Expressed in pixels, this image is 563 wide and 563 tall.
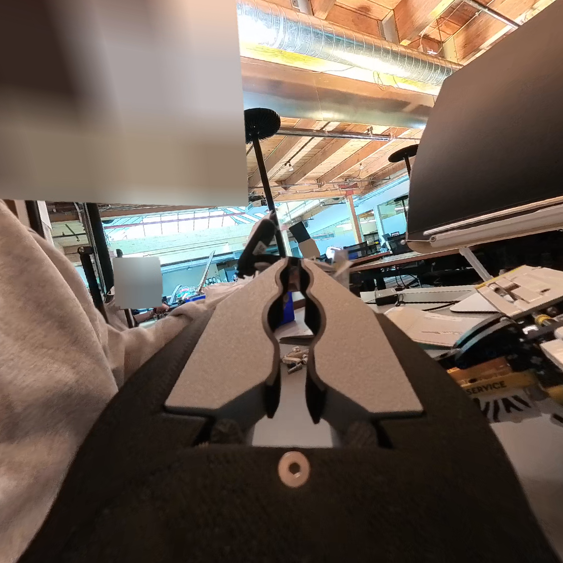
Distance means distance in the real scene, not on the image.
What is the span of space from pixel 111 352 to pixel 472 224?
56.9 centimetres

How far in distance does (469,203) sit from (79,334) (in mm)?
559

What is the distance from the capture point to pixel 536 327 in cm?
14.5

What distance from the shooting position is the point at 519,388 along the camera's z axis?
137mm

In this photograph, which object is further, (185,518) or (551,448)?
(551,448)

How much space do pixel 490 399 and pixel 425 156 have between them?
540 mm

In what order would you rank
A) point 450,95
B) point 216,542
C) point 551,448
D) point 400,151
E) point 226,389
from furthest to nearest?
point 400,151 → point 450,95 → point 551,448 → point 226,389 → point 216,542

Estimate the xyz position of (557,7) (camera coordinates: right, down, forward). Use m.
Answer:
(0.470, -0.463, 0.433)

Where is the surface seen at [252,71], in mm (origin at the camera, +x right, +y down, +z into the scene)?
(-258, -1978, 2575)

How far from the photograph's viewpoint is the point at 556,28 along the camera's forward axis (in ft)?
1.344

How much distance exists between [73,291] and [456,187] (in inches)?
22.95

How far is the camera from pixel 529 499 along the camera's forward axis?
0.134 meters

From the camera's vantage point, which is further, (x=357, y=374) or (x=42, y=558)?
(x=357, y=374)

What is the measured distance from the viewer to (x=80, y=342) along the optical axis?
263mm

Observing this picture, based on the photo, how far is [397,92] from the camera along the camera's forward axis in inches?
138.24

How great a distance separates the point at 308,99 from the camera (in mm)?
2913

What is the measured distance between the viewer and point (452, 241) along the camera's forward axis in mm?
442

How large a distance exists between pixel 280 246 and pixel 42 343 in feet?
5.545

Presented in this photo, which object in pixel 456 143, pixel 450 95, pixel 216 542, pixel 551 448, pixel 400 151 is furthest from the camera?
pixel 400 151

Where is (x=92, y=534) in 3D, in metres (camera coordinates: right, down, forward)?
(-0.029, 0.040, 0.044)

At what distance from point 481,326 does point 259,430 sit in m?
0.218

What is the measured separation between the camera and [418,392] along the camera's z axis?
66 mm
